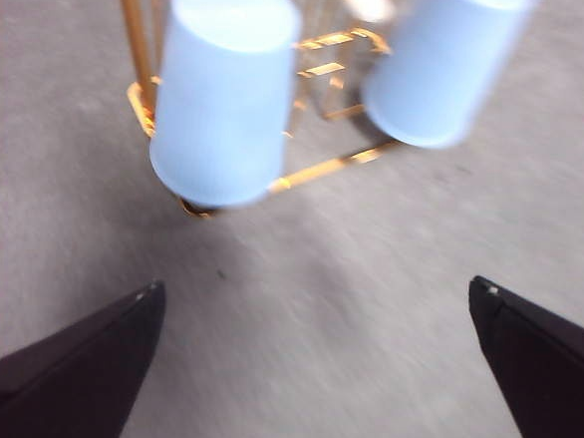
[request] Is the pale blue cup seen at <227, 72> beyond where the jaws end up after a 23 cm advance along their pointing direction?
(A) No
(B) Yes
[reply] (A) No
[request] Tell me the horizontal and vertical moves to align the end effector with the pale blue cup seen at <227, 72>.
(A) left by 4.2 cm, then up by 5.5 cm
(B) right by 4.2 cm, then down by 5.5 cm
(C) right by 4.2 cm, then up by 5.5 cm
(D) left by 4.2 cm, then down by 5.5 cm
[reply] (A) left by 4.2 cm, then up by 5.5 cm
